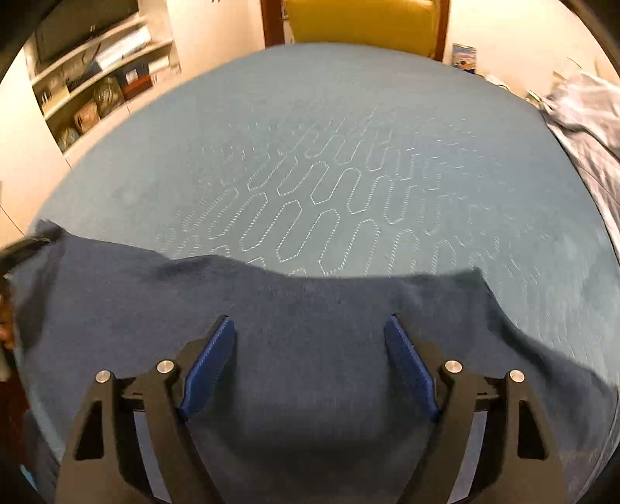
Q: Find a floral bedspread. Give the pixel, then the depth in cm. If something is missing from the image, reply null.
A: null
